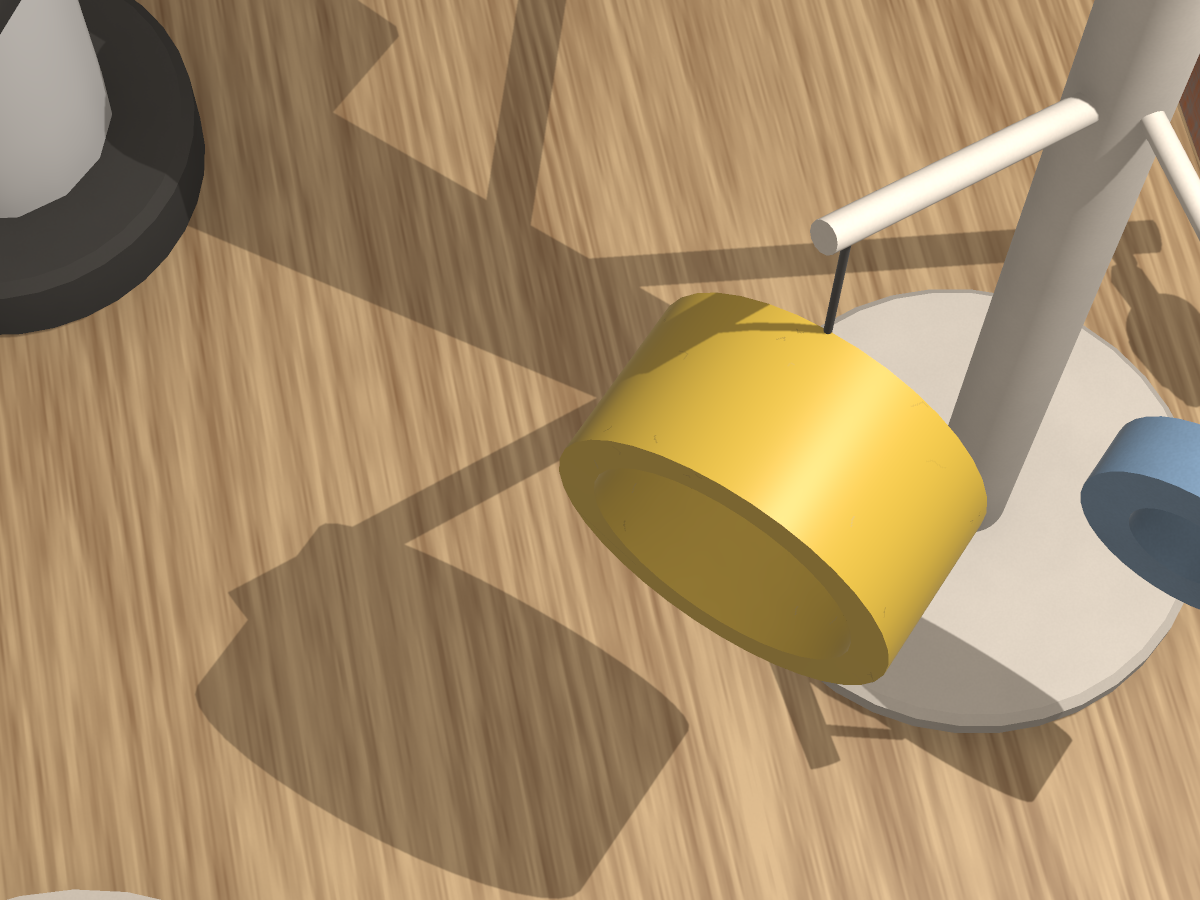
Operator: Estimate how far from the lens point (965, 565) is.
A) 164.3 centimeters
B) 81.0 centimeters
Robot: B) 81.0 centimeters
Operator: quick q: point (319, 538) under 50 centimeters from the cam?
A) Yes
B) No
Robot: B) No
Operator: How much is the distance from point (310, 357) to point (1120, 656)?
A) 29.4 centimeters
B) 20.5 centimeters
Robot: A) 29.4 centimeters
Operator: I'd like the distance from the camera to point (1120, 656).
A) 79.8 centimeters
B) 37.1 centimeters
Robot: A) 79.8 centimeters
